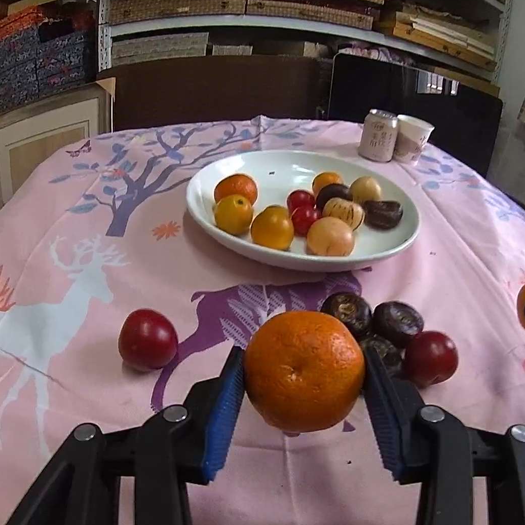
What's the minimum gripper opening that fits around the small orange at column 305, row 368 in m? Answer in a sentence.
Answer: For the small orange at column 305, row 368, the width is 0.042 meters.
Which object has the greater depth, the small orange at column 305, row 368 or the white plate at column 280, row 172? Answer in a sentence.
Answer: Between the small orange at column 305, row 368 and the white plate at column 280, row 172, the object deeper in the scene is the white plate.
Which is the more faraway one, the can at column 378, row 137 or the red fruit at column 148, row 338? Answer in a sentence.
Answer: Of the can at column 378, row 137 and the red fruit at column 148, row 338, the more distant from the viewpoint is the can.
